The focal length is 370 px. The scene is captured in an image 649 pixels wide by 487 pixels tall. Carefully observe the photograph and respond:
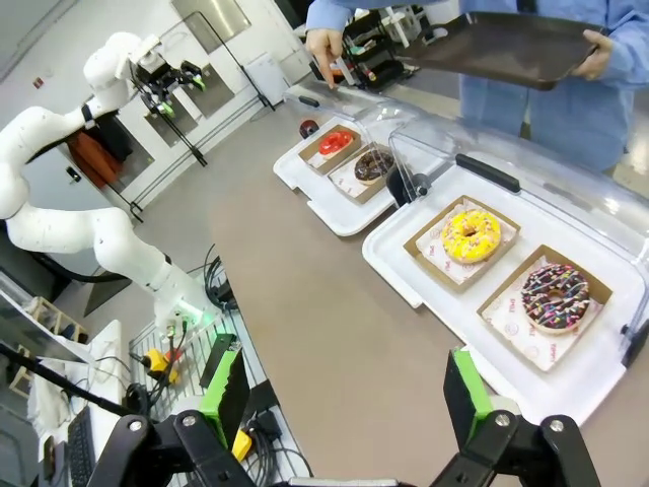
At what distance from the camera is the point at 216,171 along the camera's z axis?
3392 mm

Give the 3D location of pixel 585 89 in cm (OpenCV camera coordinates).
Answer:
(41.8, -26.0, 44.7)

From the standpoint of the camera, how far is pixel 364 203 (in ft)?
2.41

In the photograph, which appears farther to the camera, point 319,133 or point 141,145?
point 141,145

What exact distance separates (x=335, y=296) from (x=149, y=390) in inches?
25.56

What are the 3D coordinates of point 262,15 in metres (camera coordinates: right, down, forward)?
(-0.687, -2.569, 3.418)

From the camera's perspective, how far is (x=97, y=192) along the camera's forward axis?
3.39 meters

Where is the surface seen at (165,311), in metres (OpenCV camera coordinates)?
(-0.447, 0.169, 0.962)

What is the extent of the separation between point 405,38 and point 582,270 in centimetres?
302.3

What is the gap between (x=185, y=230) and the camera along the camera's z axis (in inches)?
116.13

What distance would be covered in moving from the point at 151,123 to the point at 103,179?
0.81 m

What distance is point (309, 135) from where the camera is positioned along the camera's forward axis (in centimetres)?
100.6

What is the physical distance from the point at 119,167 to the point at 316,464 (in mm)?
4062

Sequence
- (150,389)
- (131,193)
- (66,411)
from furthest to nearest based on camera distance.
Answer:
(131,193), (66,411), (150,389)

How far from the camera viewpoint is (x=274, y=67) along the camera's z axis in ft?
11.75

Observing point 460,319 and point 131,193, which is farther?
point 131,193

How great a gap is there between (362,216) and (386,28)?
2721 mm

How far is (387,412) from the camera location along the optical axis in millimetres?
458

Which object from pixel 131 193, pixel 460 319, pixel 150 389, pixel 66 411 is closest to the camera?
pixel 460 319

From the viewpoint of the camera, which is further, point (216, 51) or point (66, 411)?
point (216, 51)

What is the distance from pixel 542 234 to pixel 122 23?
4024 millimetres

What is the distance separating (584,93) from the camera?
0.45 meters

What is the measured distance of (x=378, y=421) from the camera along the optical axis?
17.96 inches
